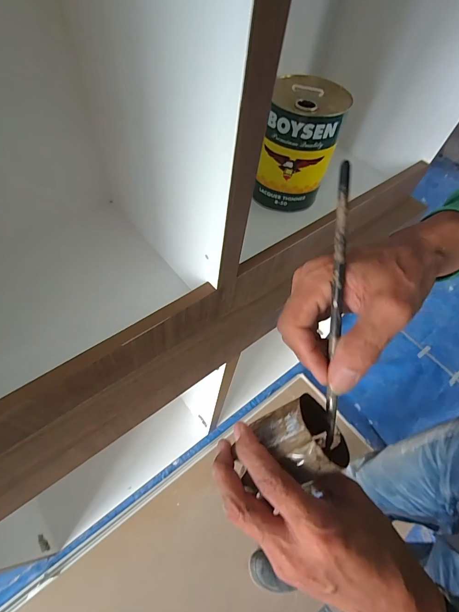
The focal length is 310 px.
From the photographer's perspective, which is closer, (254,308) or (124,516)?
(254,308)

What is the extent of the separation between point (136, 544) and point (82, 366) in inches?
36.25

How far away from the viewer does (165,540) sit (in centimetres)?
100.1

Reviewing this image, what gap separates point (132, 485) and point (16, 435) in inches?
31.17

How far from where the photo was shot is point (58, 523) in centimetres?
92.6

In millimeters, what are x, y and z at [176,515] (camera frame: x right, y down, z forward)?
(-183, 724, 1035)

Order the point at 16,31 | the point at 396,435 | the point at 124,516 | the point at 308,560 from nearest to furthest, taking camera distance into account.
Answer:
the point at 308,560
the point at 16,31
the point at 124,516
the point at 396,435

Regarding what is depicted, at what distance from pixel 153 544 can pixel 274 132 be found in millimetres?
1231

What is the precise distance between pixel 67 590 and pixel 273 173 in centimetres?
128.2

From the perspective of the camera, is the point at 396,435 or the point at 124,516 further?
the point at 396,435

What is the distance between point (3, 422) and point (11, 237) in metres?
0.38

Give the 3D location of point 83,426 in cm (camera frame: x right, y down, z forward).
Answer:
(-21.4, 17.7, 43.6)

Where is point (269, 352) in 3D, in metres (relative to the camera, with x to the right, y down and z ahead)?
(0.172, 0.206, 1.361)

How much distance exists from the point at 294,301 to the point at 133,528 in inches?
44.75

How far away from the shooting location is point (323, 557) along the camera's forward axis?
192mm

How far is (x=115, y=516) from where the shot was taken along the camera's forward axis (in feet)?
3.28

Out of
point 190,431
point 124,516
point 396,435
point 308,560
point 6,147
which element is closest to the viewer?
point 308,560

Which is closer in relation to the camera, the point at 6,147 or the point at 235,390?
the point at 6,147

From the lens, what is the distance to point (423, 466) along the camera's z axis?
0.54m

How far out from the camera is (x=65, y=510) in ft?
3.11

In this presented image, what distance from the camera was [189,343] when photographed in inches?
21.11

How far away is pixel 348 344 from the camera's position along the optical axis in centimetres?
21.2

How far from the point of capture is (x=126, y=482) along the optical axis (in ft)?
3.44
